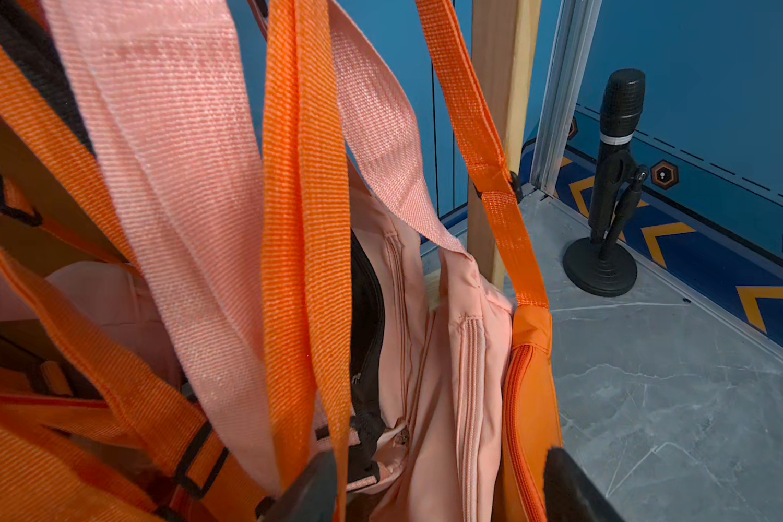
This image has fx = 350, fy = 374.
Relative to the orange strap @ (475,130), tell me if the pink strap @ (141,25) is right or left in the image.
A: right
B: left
B

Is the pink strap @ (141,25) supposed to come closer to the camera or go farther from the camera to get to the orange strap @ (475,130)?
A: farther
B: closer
A

